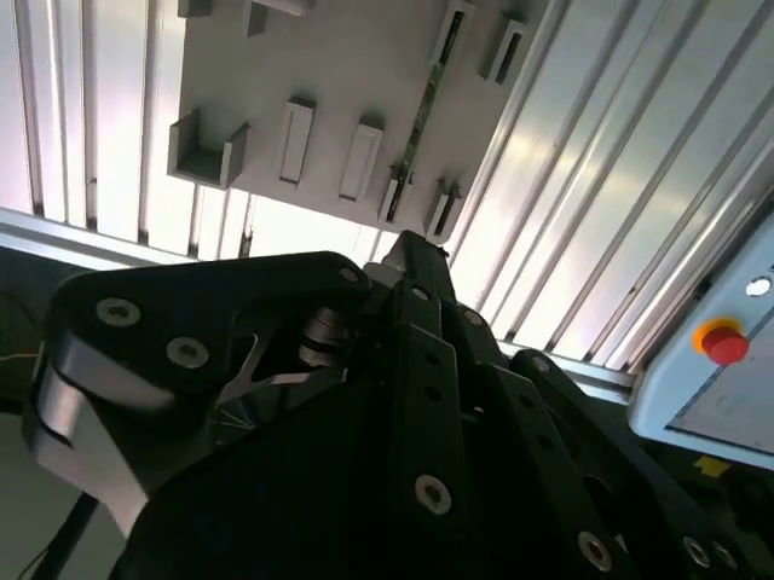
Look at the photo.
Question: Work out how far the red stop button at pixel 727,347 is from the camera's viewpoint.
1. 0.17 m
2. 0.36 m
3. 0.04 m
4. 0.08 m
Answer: 2. 0.36 m

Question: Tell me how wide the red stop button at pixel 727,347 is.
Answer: 0.03 m

